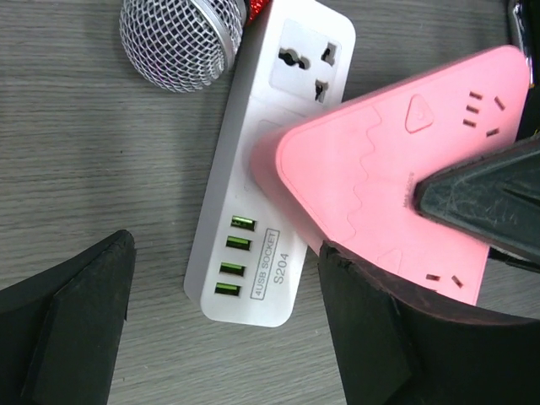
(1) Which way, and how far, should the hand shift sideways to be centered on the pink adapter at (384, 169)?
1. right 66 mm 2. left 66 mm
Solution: 1
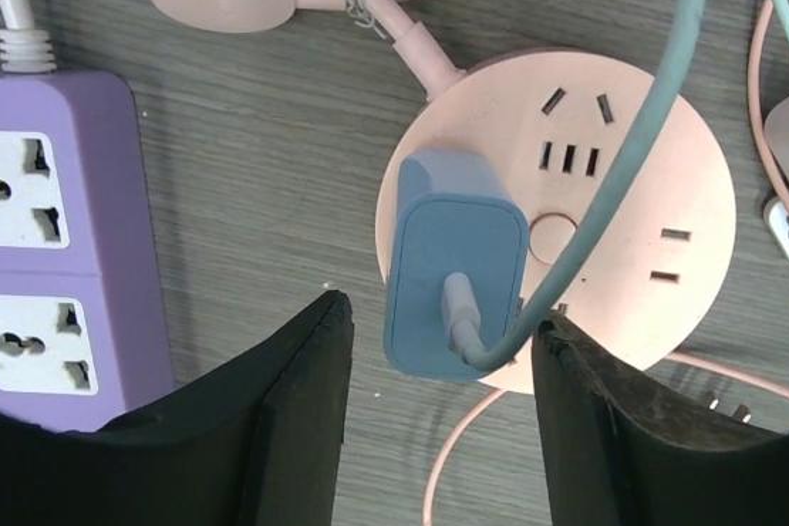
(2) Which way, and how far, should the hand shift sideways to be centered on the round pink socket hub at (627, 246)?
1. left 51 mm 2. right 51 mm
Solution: 2
